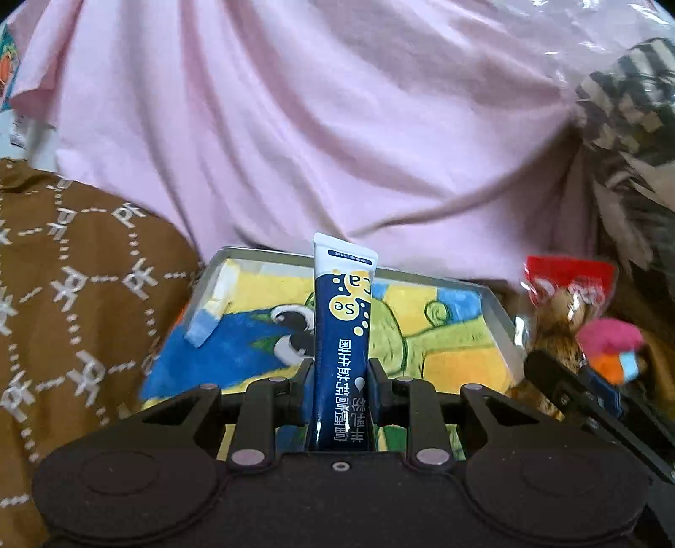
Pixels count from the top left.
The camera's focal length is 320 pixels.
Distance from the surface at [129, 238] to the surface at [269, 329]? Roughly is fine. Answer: 6in
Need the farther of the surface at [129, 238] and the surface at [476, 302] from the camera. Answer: the surface at [476, 302]
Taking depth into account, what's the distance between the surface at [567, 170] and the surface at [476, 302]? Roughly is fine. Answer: 12in
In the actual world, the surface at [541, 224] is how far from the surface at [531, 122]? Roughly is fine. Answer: 6in
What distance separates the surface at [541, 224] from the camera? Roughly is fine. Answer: 17in
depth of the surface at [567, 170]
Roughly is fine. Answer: 16in
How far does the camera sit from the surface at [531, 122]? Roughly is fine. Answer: 14in
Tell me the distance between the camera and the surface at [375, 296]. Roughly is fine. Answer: 15in
